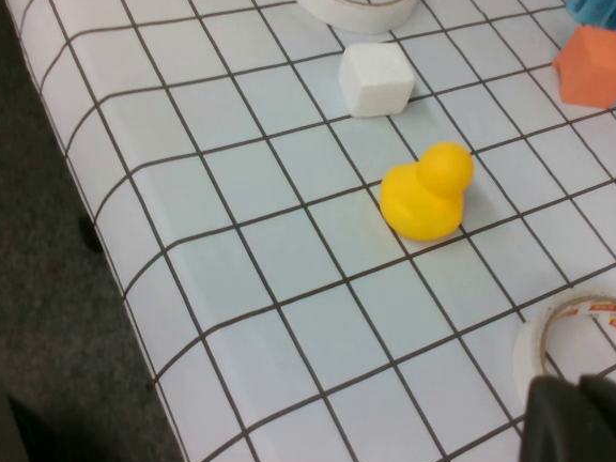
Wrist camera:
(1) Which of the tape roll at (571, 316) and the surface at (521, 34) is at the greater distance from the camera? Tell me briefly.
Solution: The surface at (521, 34), by depth.
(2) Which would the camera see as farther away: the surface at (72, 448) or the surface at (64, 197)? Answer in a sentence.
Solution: That's the surface at (64, 197).
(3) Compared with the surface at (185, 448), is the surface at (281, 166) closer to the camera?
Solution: No
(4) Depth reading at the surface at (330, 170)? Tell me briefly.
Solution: Estimated at 385 mm.
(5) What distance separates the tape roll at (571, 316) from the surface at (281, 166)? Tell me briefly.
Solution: Estimated: 181 mm.
